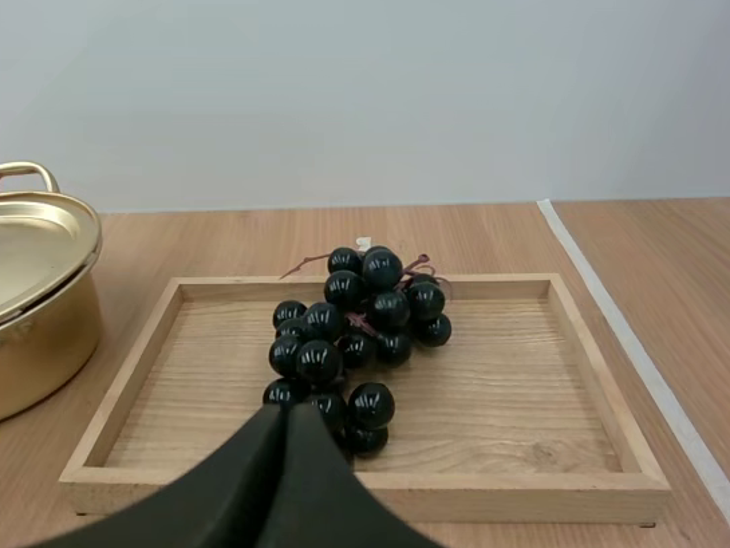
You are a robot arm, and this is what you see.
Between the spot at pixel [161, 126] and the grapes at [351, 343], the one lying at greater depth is the spot at pixel [161, 126].
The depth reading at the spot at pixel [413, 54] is 41 centimeters.
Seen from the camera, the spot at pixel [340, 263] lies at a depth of 30 centimeters.
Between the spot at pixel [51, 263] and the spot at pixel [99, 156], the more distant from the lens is the spot at pixel [99, 156].
